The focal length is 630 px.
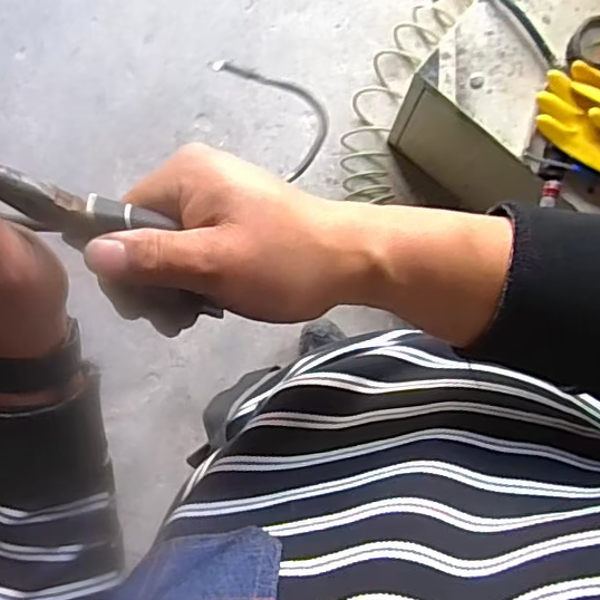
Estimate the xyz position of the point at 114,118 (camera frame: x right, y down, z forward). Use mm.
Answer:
(-376, -361, 1268)

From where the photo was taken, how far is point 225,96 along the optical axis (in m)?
1.265

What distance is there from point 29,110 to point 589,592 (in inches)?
50.28

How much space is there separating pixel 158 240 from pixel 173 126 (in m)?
1.096

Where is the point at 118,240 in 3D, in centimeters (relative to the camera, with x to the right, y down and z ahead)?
(-7.7, -2.5, 26.1)

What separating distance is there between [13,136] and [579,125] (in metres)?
0.987

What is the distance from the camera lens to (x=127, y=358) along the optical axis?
50.58 inches

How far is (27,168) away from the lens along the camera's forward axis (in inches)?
48.47

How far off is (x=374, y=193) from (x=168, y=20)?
1.688 feet

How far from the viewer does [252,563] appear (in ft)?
0.848

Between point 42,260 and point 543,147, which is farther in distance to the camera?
point 543,147

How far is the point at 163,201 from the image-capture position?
273mm

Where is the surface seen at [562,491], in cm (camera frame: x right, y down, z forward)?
(12.3, 9.2, 30.7)

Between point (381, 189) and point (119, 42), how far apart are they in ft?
1.890

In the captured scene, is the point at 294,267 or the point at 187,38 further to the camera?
the point at 187,38

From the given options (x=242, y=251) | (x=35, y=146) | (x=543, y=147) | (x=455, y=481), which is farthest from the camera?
(x=35, y=146)

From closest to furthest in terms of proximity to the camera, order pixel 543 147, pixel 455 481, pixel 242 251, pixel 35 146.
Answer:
pixel 242 251 < pixel 455 481 < pixel 543 147 < pixel 35 146

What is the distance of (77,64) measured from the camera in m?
1.265

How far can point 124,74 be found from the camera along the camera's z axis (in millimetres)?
1251

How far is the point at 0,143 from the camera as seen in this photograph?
1.222 meters

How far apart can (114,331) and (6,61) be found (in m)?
0.572

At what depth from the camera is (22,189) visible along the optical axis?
0.249m

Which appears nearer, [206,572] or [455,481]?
[206,572]
